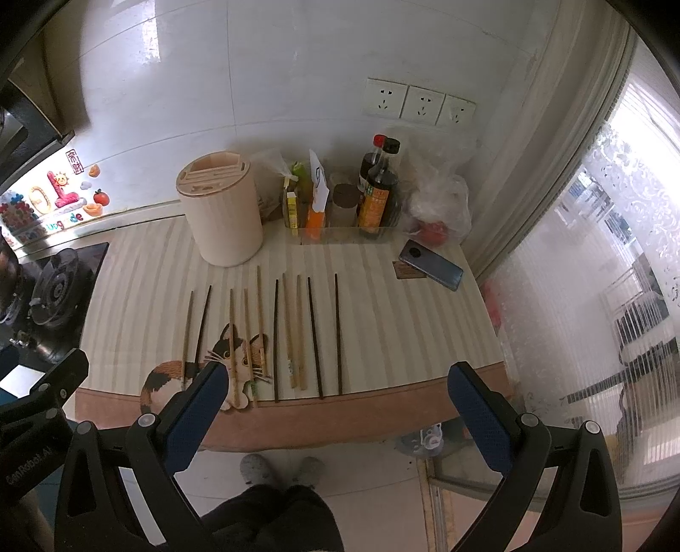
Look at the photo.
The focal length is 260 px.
Query: Along the camera's viewing axis, how much farther is the plastic bag at pixel (442, 200) than the surface at (169, 331)? Round it.
Result: Around 9 cm deeper.
Query: At what distance from the camera does the phone at pixel (432, 264) appear? Round it.
Result: 62 cm from the camera.
Query: How far is the surface at (426, 203) from me, looking through this camera? Round it.
Result: About 54 cm from the camera.
Query: Looking at this photo, what's the depth of the surface at (347, 174)? Round it.
Result: The depth is 60 cm.
